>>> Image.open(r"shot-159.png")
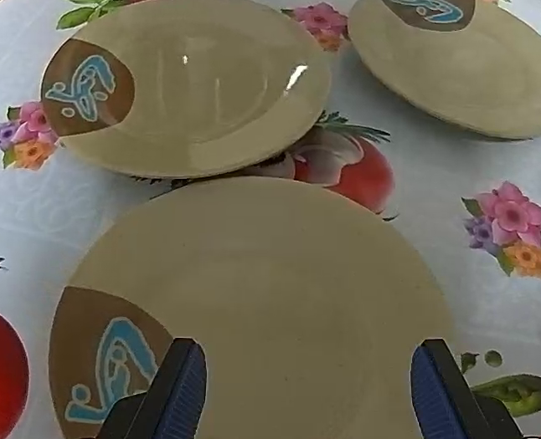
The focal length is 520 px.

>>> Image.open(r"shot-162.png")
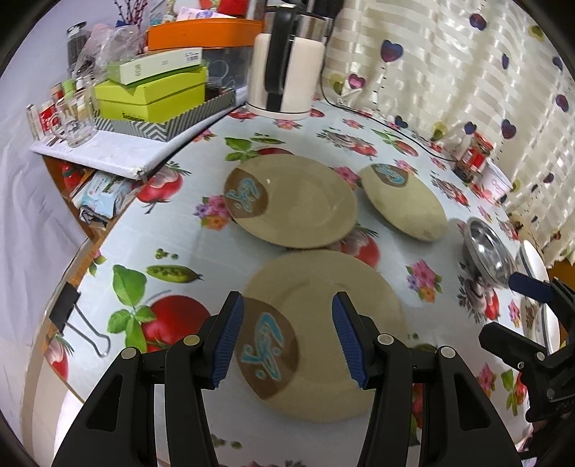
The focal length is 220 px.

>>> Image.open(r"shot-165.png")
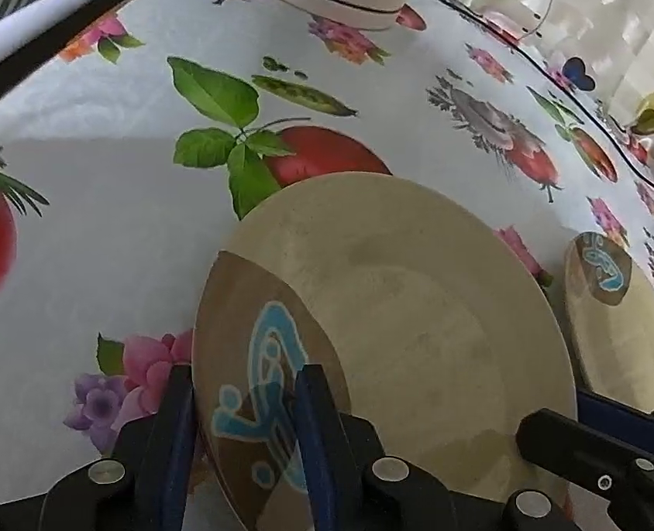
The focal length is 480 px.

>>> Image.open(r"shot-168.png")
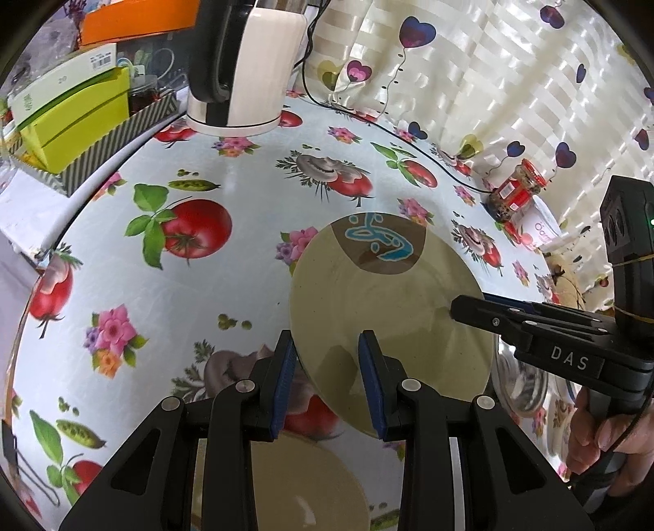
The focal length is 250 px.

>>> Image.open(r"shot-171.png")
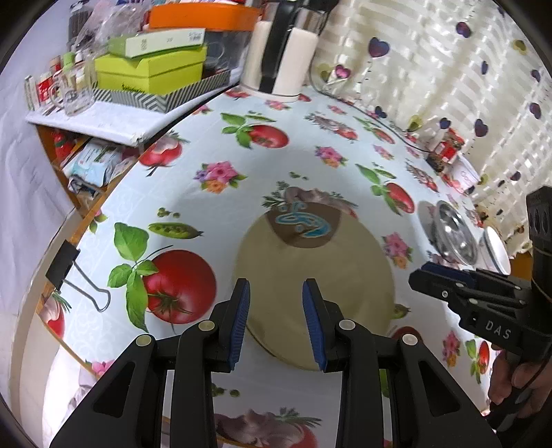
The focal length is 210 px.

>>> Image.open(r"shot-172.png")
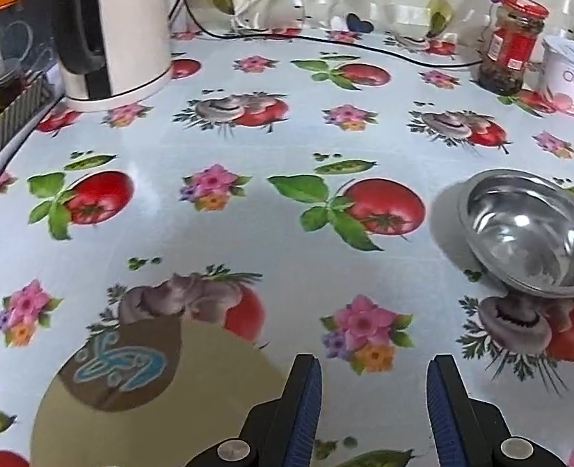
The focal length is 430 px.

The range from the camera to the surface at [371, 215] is 33cm.
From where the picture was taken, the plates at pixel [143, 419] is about 20cm away.
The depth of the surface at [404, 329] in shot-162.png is 17cm.
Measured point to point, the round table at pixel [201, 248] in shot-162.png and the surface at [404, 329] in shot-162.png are 20cm apart.
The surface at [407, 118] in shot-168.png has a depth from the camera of 42cm.
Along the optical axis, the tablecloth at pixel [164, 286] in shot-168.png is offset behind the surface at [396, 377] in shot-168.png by 8cm.
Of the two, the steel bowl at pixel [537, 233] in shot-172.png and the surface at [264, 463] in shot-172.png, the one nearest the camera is the surface at [264, 463] in shot-172.png.
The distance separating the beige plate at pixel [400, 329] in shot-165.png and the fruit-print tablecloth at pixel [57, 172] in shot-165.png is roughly 13cm.
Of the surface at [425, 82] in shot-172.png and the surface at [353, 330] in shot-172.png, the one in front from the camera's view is the surface at [353, 330] in shot-172.png.
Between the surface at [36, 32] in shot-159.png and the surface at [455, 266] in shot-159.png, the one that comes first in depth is the surface at [455, 266] in shot-159.png.
